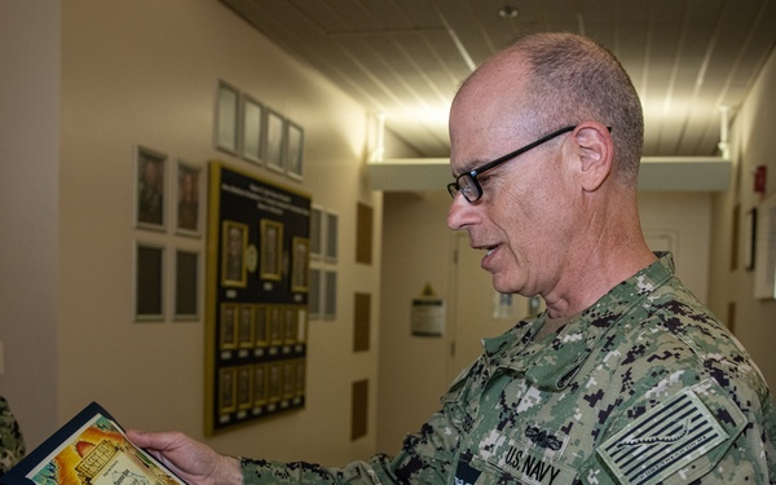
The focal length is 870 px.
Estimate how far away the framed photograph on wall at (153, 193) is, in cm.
370.9
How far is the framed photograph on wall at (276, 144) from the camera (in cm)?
512.1
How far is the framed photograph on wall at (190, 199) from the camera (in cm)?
407.0
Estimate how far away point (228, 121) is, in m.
4.51
